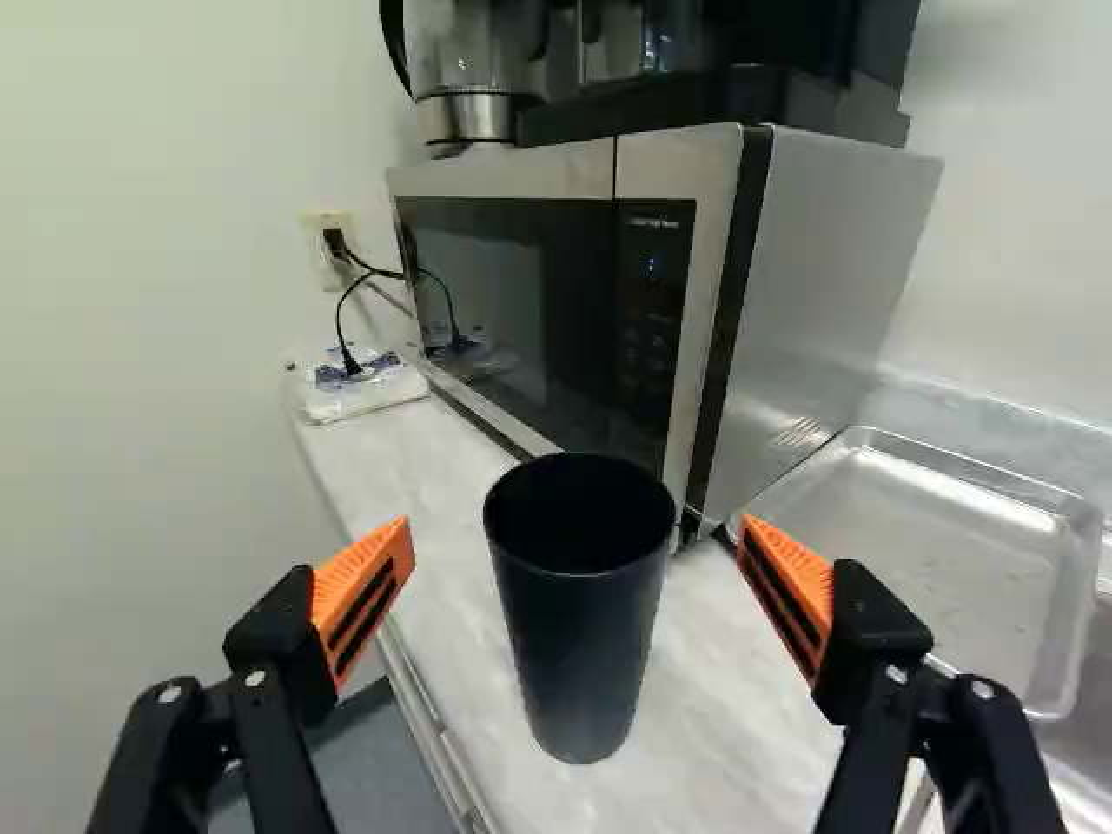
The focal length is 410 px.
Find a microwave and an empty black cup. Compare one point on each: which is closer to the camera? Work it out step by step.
Microwave: at (574, 296), depth ≈ 32.6 cm
Empty black cup: at (581, 608), depth ≈ 16.2 cm
Depths: 16.2 < 32.6
Closer to the camera: empty black cup
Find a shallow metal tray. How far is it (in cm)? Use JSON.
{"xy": [930, 541], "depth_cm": 39.4}
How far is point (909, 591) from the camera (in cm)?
34.1
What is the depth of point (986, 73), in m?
0.385
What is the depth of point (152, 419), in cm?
59.2
